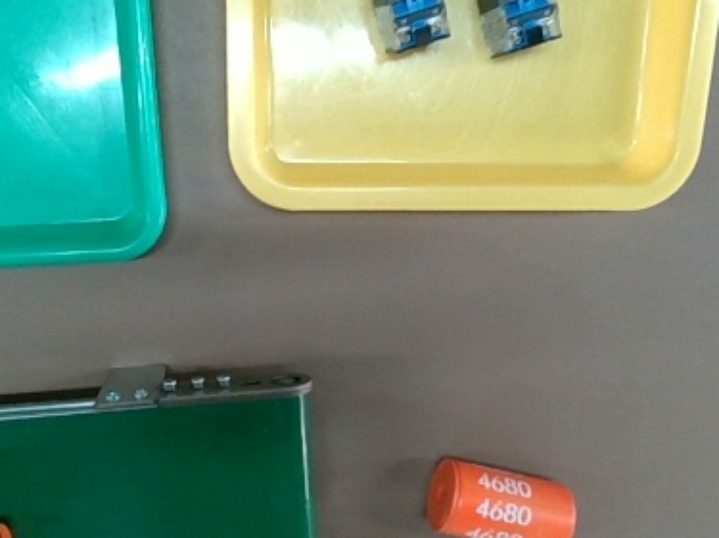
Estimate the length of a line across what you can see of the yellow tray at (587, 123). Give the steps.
Physical span ≈ 26.5 cm
Edge pixels: (229, 33), (716, 33)
Apparent span = 716 - 229 = 487 px
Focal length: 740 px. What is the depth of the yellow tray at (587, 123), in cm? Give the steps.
Depth = focal length × physical span / apparent span = 740 × 26.5 / 487 = 40.3 cm
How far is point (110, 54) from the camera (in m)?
0.41
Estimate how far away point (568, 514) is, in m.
0.46
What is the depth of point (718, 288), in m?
0.46
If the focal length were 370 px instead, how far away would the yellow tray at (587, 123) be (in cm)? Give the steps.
Depth = focal length × physical span / apparent span = 370 × 26.5 / 487 = 20.1 cm
